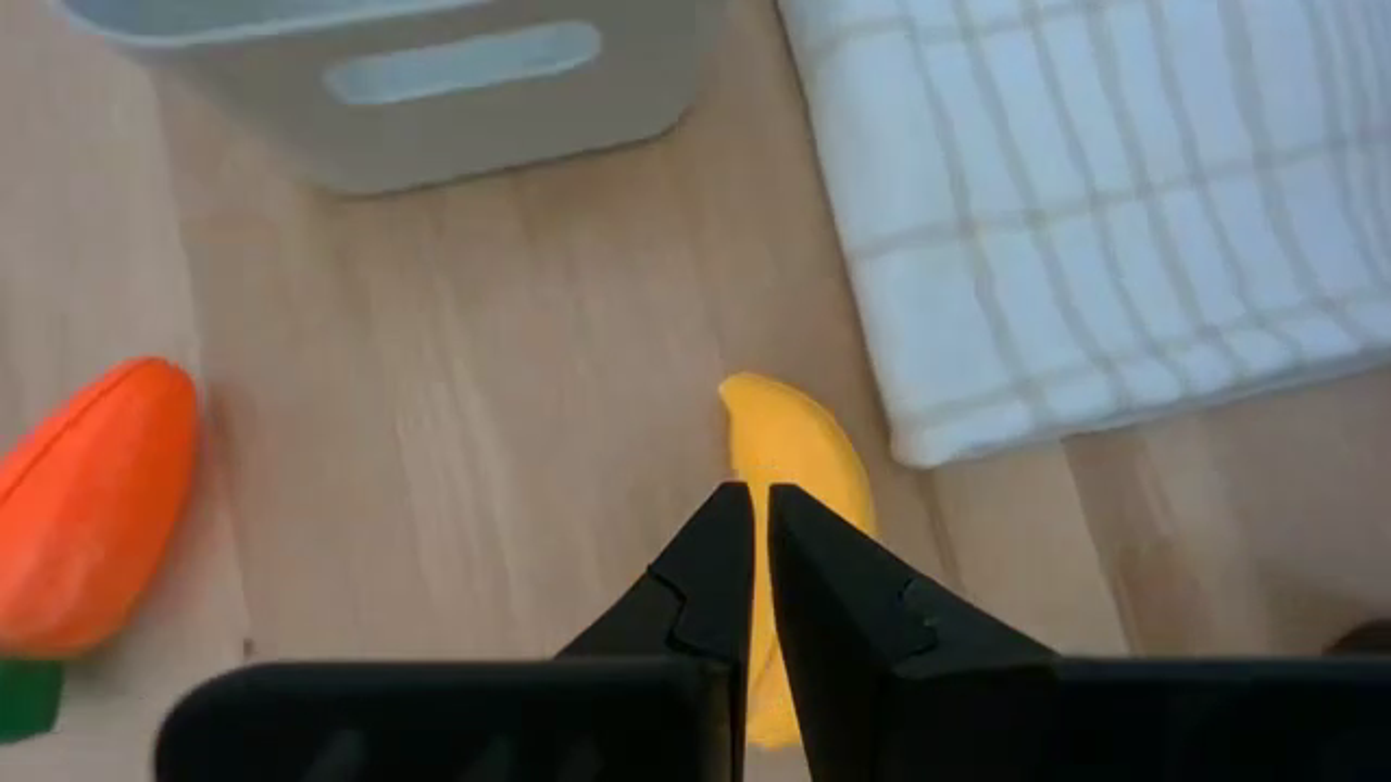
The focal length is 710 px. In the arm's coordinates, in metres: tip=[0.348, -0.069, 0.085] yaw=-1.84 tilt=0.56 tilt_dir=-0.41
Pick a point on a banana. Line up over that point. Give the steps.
Banana: pixel (803, 461)
Spot straight below the gripper: (710, 531)
Error right in the image ≈ 0.021 m
Error up in the image ≈ 0.017 m
Image right, in the arm's axes = (cos(yaw), sin(yaw)) = (cos(-1.84), sin(-1.84)) = (-0.266, -0.964)
Image up, in the arm's axes = (-sin(yaw), cos(yaw)) = (0.964, -0.266)
Move = error right * image right + error up * image up = 0.021 * (-0.266, -0.964) + 0.017 * (0.964, -0.266) = (0.011, -0.025) m
New position = tip + move = (0.348, -0.069) + (0.011, -0.025) = (0.359, -0.094) m
Distance to move = sqrt(0.011^2 + (-0.025)^2) = 0.027 m
Lined up already (within 0.02 m)? 0.027 >= 0.02, so no
